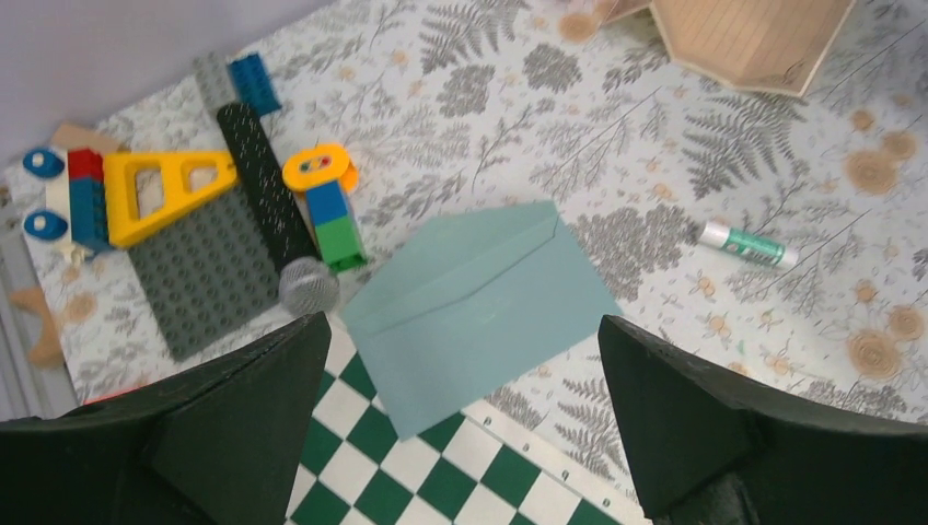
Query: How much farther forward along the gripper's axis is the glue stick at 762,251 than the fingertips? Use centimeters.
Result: ~18.9 cm
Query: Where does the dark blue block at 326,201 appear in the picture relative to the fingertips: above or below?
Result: Above
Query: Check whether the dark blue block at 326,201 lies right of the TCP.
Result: No
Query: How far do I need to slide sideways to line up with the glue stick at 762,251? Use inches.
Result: Right: 10.1 in
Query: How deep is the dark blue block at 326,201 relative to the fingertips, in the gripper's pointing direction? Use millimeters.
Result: ~236 mm
